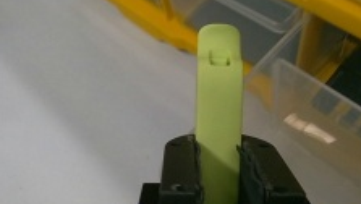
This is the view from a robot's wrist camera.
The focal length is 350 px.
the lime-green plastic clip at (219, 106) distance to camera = 0.09 meters
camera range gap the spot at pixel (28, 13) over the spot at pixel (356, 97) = 0.14 meters
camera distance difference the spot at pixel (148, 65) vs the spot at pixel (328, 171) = 0.08 meters
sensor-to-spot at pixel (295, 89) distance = 0.18 meters
